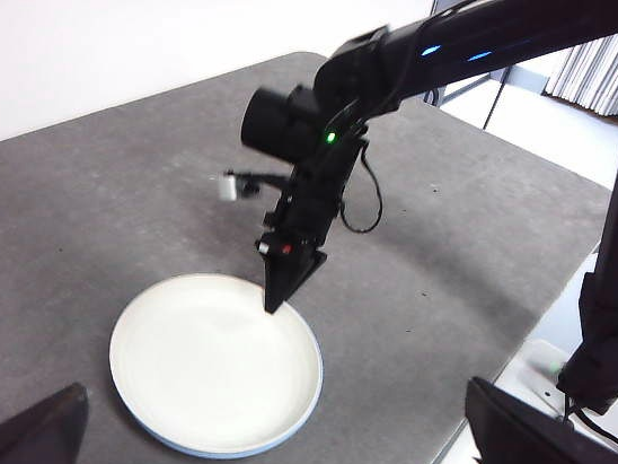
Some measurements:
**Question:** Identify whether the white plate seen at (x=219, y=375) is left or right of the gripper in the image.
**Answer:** left

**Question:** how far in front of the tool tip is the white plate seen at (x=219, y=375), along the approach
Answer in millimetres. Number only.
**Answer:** 364

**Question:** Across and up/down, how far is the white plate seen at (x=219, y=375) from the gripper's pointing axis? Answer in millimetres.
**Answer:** left by 64, down by 222

